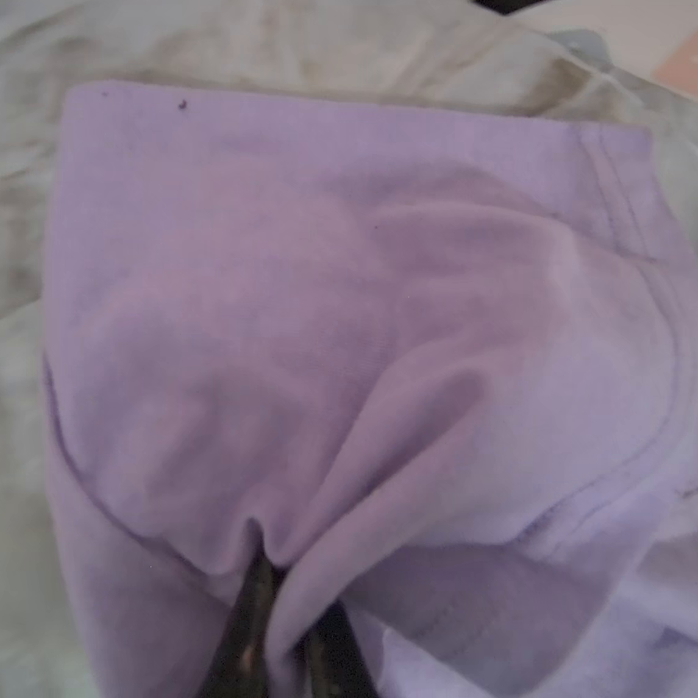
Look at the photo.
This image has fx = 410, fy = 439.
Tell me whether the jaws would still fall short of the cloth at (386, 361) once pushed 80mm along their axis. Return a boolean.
false
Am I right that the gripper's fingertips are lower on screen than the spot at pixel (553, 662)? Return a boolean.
false
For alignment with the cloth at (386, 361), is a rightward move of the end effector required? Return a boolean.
true
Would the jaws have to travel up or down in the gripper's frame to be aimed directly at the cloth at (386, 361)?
up
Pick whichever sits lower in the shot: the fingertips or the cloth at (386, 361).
the fingertips
